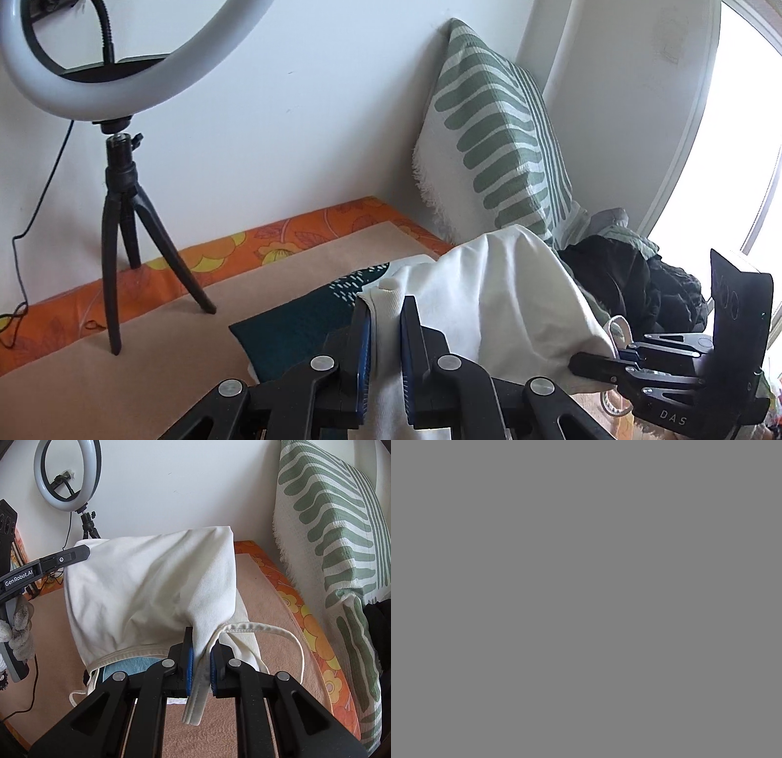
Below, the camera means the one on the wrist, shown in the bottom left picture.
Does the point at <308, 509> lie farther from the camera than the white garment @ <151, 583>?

Yes.

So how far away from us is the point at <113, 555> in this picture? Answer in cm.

~16.1 cm.

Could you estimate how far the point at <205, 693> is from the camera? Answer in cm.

~9.0 cm.

